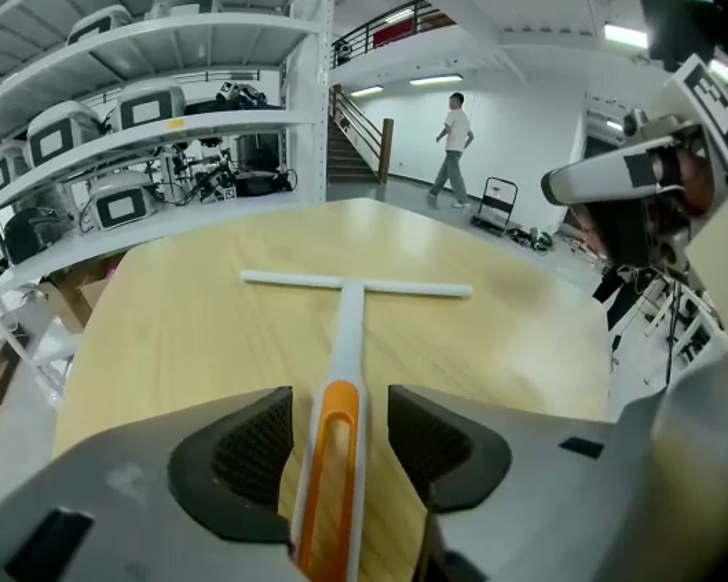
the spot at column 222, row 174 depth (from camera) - 84.4 cm
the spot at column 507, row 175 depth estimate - 311.7 cm
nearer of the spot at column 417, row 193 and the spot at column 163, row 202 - the spot at column 163, row 202
